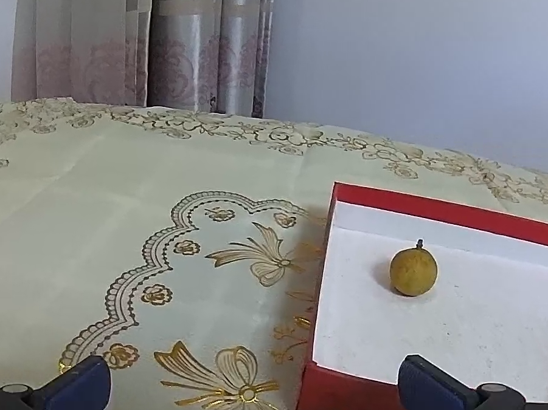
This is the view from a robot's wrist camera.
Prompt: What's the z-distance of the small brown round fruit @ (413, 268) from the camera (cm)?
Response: 25.7

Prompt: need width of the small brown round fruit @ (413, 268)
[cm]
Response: 3.1

